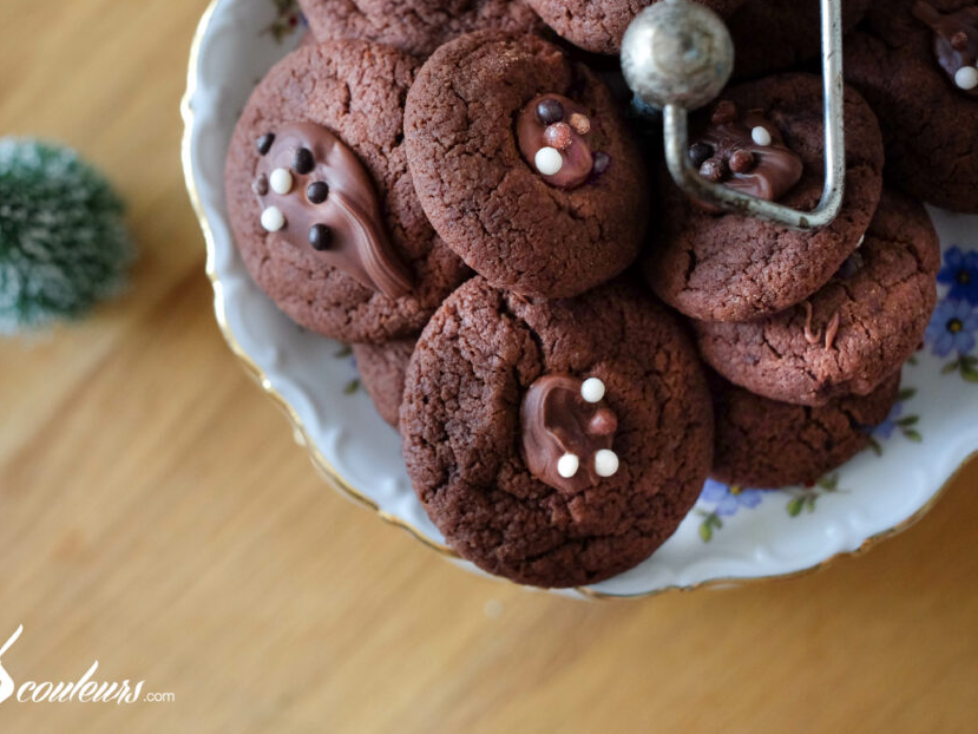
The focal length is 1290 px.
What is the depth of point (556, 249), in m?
0.237
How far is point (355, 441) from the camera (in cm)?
28.6
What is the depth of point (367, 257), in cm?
25.1
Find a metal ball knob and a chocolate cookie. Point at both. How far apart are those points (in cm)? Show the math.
Metal ball knob: pixel (677, 54), depth ≈ 18.6 cm
Chocolate cookie: pixel (557, 430), depth ≈ 24.5 cm
Gap across the image ≈ 5.9 cm
Depth gap = 24.5 − 18.6 = 5.9 cm
Distance = √(gap across the image² + depth gap²) = √(5.9² + 5.9²) = 8.3 cm
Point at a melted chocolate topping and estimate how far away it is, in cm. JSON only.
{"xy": [328, 205], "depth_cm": 25.1}
